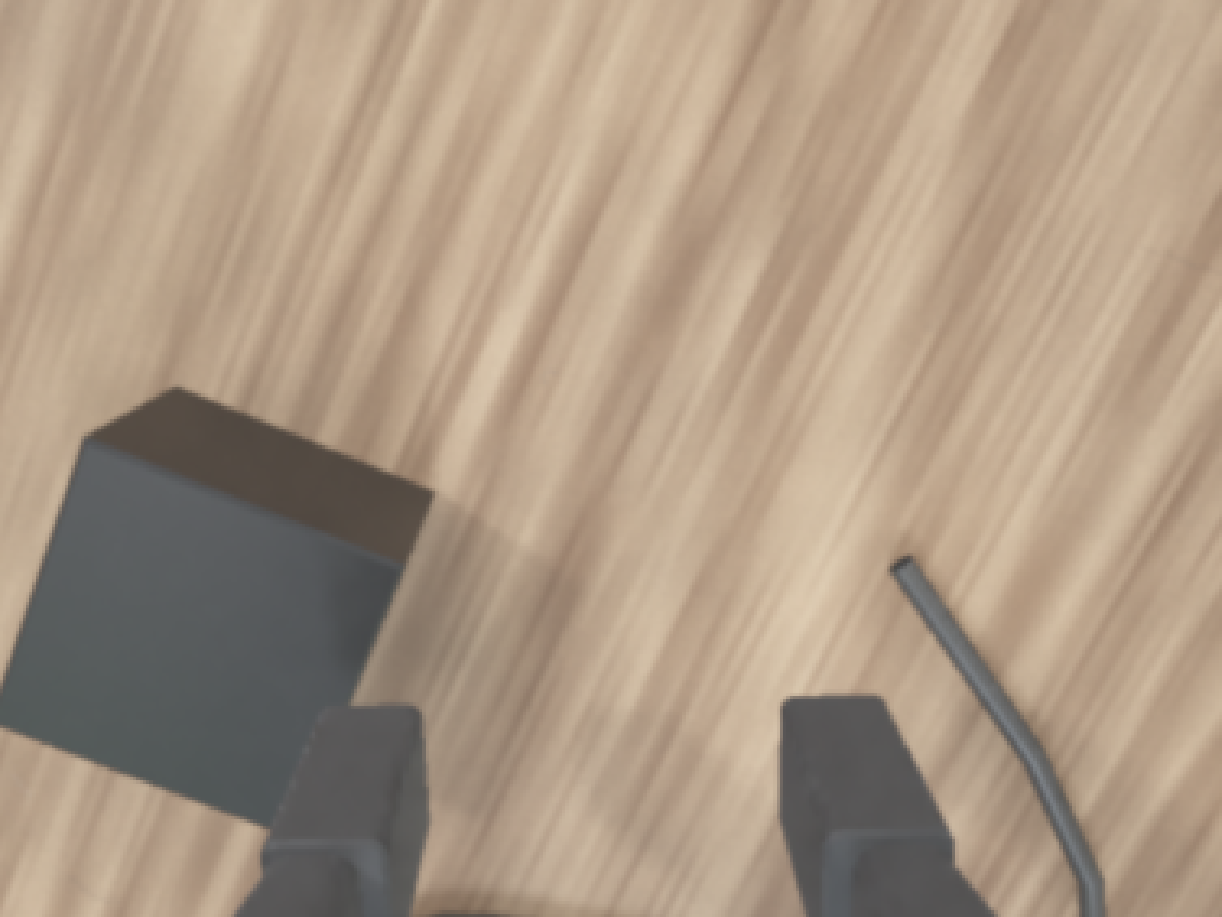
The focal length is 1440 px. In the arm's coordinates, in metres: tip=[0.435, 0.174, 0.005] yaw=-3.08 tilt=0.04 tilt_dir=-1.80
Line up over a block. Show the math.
Block: pixel (206, 599)
Spot straight below the gripper: (593, 617)
Error right in the picture ≈ -0.045 m
Error up in the picture ≈ 0.016 m
Picture right, in the arm's axes = (cos(yaw), sin(yaw)) = (cos(-3.08), sin(-3.08)) = (-0.998, -0.062)
Picture up, in the arm's axes = (-sin(yaw), cos(yaw)) = (0.062, -0.998)
Move = error right * picture right + error up * picture up = -0.045 * (-0.998, -0.062) + 0.016 * (0.062, -0.998) = (0.046, -0.013) m
New position = tip + move = (0.435, 0.174) + (0.046, -0.013) = (0.481, 0.161) m
Distance to move = sqrt(0.046^2 + (-0.013)^2) = 0.048 m
Lined up before moving (within 0.02 m)? 0.048 >= 0.02, so no
